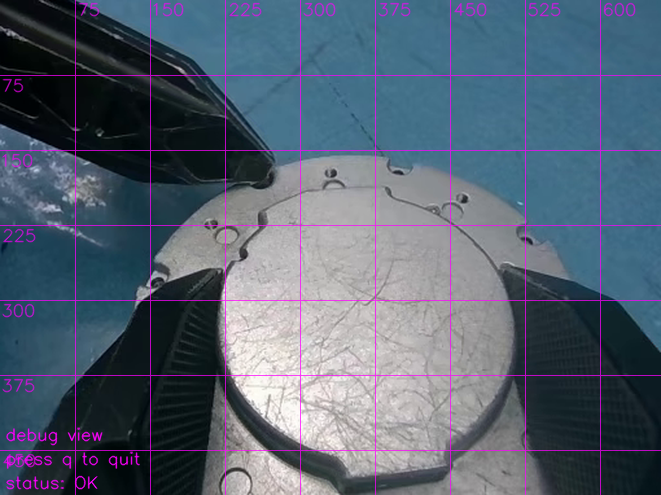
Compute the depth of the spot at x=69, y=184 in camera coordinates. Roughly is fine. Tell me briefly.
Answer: About 17cm from the camera.
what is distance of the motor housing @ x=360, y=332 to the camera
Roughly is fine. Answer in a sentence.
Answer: It's about 9cm away.
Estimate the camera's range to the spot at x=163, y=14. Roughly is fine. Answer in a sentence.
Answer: I'd estimate 22cm.
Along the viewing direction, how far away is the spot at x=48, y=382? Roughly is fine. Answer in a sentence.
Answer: I'd say 13cm.
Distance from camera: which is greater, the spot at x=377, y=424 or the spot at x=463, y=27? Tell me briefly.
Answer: The spot at x=463, y=27.
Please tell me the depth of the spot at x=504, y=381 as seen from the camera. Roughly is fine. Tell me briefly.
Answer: Somewhere near 9cm.
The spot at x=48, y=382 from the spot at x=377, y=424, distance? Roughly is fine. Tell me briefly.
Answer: About 9cm, straight-line.
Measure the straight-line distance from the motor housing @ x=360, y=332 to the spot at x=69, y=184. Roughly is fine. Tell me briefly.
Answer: Approximately 12cm.
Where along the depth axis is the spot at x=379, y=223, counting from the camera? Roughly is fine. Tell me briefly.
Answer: About 11cm from the camera.
